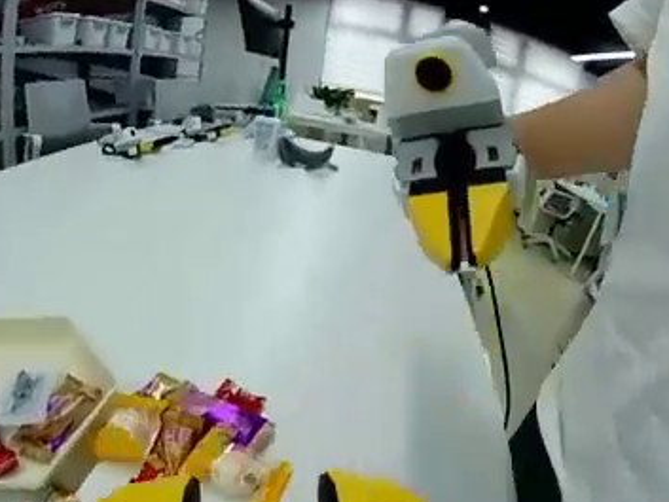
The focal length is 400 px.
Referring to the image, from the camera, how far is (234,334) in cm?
40.5

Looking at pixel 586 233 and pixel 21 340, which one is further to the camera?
pixel 586 233

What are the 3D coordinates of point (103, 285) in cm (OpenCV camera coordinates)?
(-28.4, 3.7, 43.5)

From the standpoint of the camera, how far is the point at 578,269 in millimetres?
3543

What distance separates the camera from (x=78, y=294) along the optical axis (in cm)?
40.4

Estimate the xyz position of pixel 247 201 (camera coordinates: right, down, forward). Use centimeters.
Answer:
(-17.9, -10.5, 81.9)

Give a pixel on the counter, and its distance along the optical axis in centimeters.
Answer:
[268,273], 54.6 centimeters

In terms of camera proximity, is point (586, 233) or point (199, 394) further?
point (586, 233)

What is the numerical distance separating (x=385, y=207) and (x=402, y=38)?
16.417 ft

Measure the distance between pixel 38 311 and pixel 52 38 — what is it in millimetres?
2582

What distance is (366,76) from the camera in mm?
5233

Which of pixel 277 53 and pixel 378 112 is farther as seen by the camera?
pixel 378 112

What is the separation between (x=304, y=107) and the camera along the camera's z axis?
141.16 inches

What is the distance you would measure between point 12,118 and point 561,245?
4.756m

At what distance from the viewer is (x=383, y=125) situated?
3564 millimetres

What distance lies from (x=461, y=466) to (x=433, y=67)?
309 mm

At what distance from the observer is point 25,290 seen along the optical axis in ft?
1.259

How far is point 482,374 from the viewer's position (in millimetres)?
432
